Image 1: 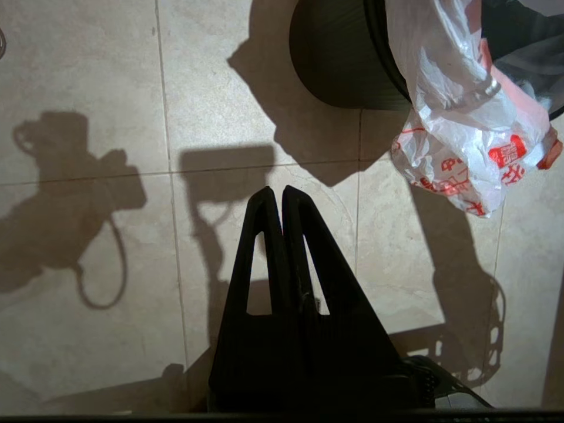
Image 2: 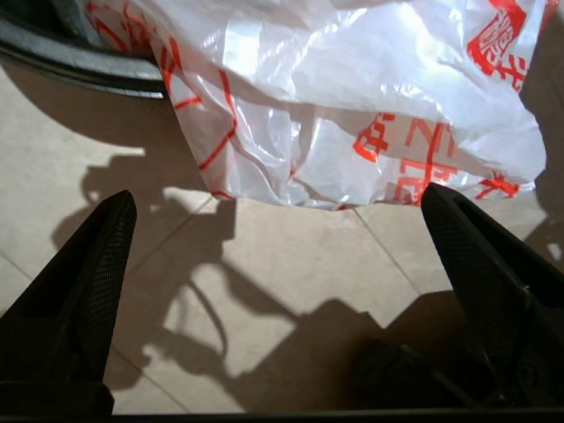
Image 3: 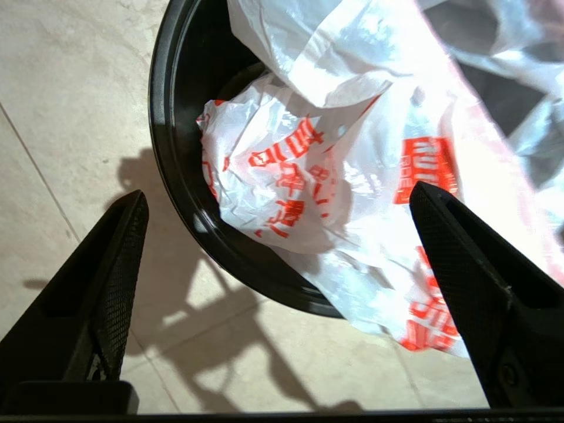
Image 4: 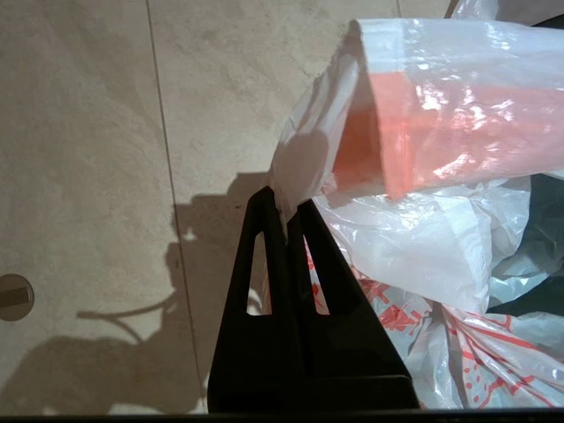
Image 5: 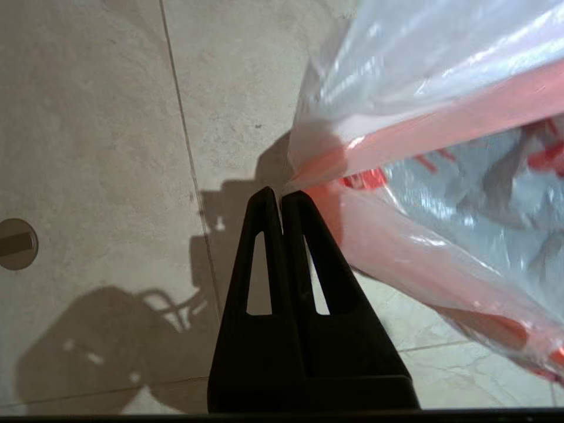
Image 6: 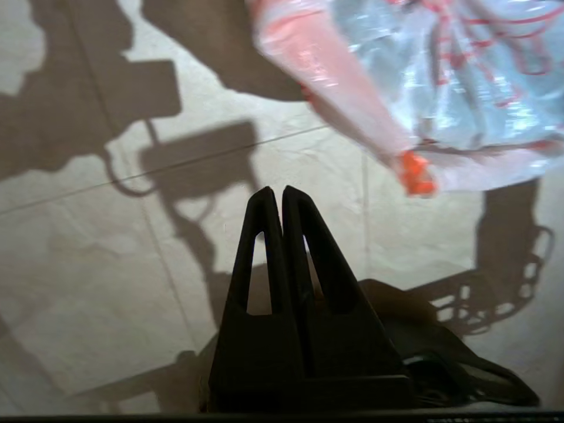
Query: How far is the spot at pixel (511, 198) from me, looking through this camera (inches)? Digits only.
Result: 25.9
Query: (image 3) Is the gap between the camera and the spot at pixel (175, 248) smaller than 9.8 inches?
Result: nope
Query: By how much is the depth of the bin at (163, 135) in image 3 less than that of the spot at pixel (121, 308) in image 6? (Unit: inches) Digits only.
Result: 13.3
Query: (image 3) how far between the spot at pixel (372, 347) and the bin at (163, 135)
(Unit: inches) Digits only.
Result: 17.9
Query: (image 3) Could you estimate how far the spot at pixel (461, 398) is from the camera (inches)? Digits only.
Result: 23.1
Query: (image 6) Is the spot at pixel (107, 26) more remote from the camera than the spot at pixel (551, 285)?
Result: nope
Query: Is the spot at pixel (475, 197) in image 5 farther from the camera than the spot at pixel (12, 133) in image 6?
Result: nope
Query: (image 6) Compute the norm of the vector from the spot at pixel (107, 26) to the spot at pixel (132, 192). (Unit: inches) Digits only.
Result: 7.5
